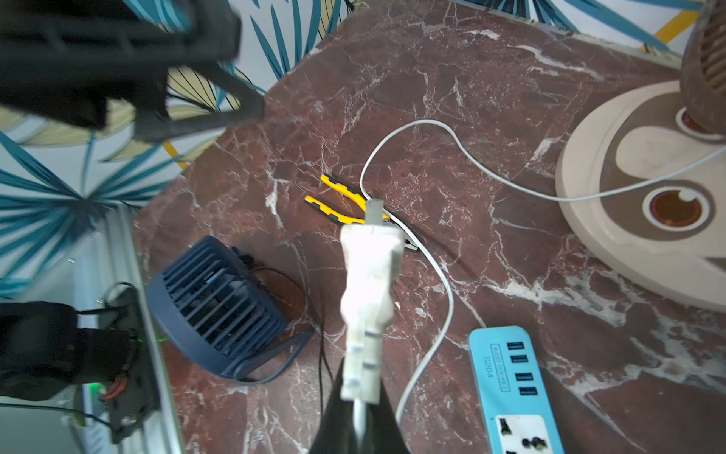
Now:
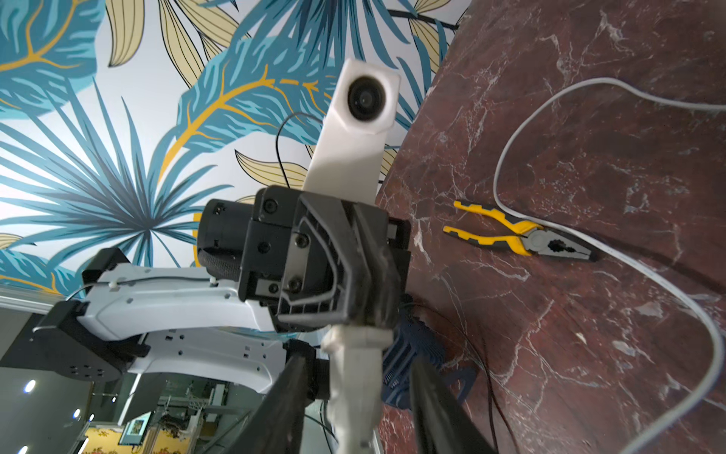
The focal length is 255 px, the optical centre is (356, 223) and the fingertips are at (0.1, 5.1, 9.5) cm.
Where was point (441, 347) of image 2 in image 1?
[280, 311]
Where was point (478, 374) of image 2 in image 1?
[313, 335]
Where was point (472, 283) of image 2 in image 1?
[322, 254]
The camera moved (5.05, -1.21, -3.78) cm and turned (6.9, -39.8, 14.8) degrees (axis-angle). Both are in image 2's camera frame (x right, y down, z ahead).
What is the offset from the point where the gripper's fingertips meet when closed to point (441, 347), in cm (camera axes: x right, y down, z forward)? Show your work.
Match in image 1: (280, 311)
Lens distortion: small
With the camera's turn undone = (280, 311) rotated by (-6.9, 39.8, -14.8) degrees = (499, 350)
Parallax in x = 499 - 441 = 58 px
Pixels from centre = 499 - 356 = 143 px
Depth = (focal length × move right - pixels from centre × move ahead) / parallax = (255 × 5.05 - 143 × (-3.78)) / 58 = (1287.75 - (-540.54)) / 58 = 1828.29 / 58 = 31.5 cm
Right of the camera ≈ 10.5 cm
Down from the camera ≈ 14.3 cm
From the fingertips = (right, down, depth) - fingertips = (10.5, 14.3, 31.5) - (0.1, 5.1, 9.5) = (10.4, 9.2, 22.0) cm
Is that point where the fingertips would close? no
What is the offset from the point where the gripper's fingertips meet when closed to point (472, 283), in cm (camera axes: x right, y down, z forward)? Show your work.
Match in image 1: (322, 254)
Lens distortion: small
With the camera's turn undone = (322, 254) rotated by (-6.9, 39.8, -14.8) degrees = (533, 278)
Parallax in x = 533 - 472 = 61 px
Pixels from centre = 533 - 356 = 177 px
Depth = (focal length × move right - pixels from centre × move ahead) / parallax = (255 × 5.05 - 177 × (-3.78)) / 61 = (1287.75 - (-669.06)) / 61 = 1956.81 / 61 = 32.1 cm
Right of the camera ≈ 14.6 cm
Down from the camera ≈ 7.1 cm
From the fingertips = (right, down, depth) - fingertips = (14.6, 7.1, 32.1) - (0.1, 5.1, 9.5) = (14.5, 2.0, 22.6) cm
Is that point where the fingertips would close? no
